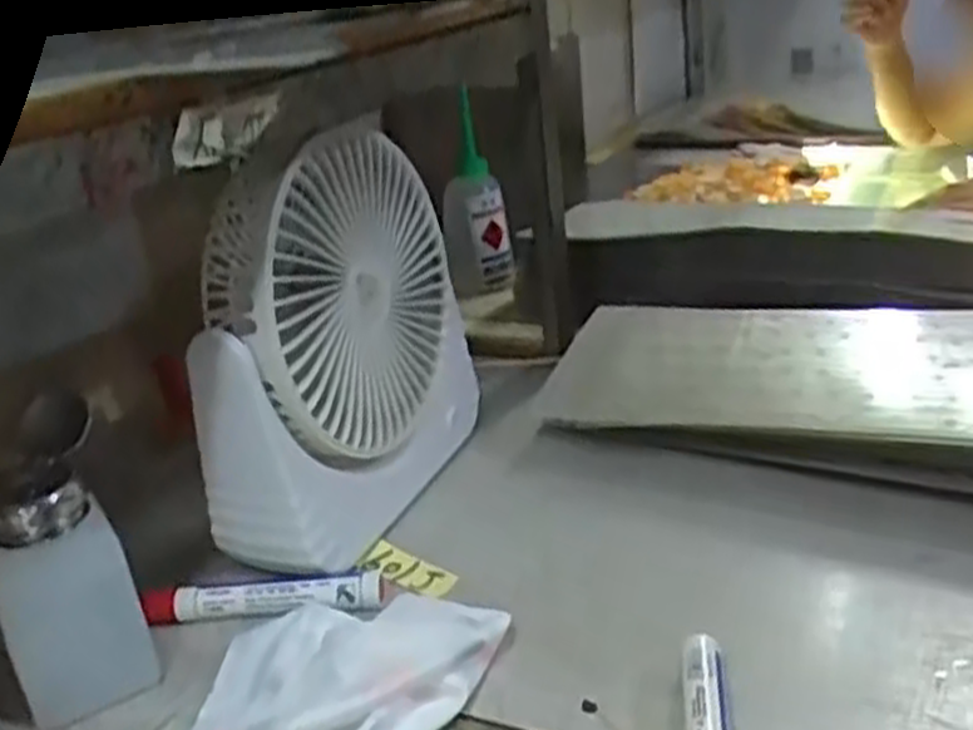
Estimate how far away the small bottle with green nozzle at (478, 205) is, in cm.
87.0
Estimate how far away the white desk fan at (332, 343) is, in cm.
52.0
